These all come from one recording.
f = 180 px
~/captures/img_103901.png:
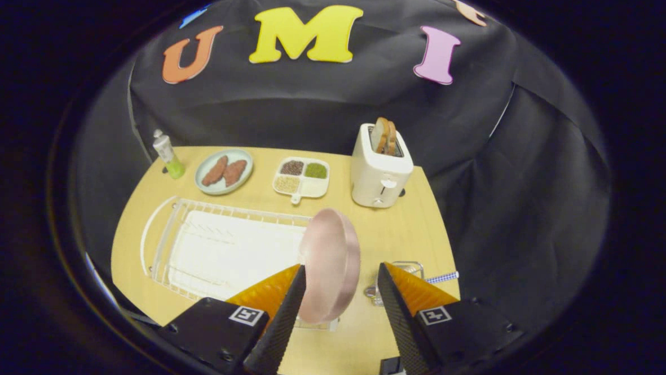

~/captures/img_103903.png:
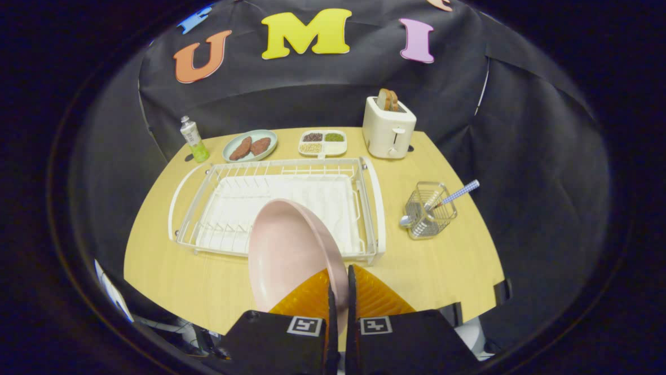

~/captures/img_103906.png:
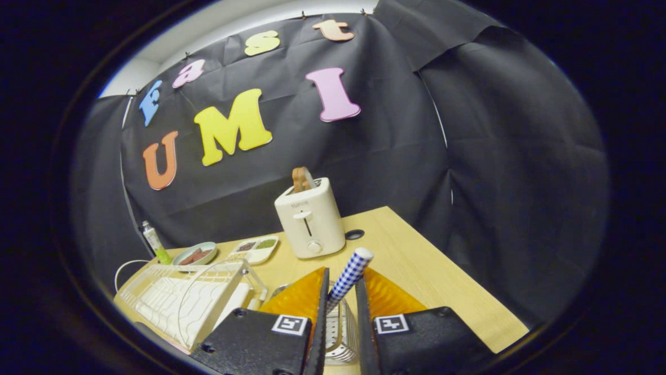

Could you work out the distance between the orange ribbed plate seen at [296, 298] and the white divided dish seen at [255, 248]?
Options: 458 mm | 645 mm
458 mm
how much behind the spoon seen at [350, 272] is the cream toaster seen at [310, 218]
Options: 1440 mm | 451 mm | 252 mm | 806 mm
252 mm
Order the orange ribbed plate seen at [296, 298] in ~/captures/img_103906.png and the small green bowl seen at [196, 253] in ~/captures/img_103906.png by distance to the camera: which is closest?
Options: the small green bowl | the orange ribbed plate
the orange ribbed plate
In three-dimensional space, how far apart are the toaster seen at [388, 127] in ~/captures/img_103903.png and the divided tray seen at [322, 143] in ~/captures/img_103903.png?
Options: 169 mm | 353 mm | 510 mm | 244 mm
244 mm
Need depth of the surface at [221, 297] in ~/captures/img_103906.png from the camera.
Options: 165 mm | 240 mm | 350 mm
165 mm
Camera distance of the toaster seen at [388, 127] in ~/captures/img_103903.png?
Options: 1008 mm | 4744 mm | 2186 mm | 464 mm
464 mm
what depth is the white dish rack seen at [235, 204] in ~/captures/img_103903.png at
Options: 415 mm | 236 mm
415 mm
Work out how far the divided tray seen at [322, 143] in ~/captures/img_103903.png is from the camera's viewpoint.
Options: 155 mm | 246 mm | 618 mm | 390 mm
618 mm
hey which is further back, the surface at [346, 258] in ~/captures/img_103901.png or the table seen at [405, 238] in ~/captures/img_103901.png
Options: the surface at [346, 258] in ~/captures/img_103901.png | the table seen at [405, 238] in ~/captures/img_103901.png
the table seen at [405, 238] in ~/captures/img_103901.png
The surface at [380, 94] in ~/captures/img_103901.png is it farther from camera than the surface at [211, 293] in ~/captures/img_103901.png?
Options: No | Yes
Yes
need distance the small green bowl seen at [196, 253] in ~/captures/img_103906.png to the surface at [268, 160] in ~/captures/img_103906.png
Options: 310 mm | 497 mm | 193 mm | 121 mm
497 mm
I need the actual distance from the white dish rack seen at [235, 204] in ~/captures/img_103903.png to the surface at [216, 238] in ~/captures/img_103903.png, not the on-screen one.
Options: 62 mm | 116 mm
116 mm
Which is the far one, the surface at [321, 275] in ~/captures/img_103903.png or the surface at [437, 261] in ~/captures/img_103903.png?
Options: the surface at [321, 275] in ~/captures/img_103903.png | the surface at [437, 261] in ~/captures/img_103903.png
the surface at [437, 261] in ~/captures/img_103903.png
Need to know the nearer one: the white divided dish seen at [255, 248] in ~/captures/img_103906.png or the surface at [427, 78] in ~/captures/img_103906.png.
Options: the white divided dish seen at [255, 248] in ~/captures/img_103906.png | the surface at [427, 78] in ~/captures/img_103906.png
the white divided dish seen at [255, 248] in ~/captures/img_103906.png
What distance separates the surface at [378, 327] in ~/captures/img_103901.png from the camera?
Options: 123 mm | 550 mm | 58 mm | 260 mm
260 mm
